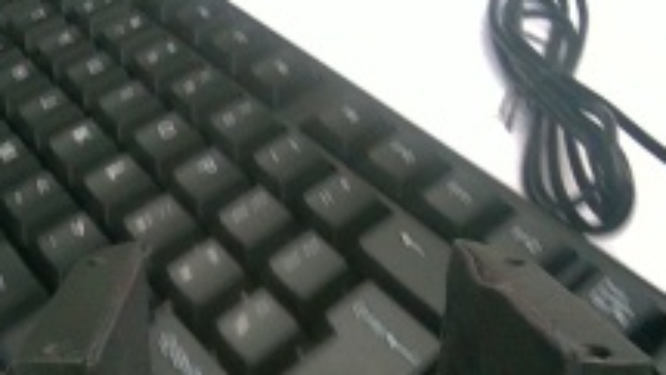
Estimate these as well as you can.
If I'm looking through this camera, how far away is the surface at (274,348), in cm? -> approx. 13.8 centimeters
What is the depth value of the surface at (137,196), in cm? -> approx. 16.5 centimeters
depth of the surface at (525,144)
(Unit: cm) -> approx. 21.5 centimeters
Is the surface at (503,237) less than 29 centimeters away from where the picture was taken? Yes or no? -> yes
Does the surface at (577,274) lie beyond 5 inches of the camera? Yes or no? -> yes
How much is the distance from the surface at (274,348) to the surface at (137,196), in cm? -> approx. 5.6 centimeters
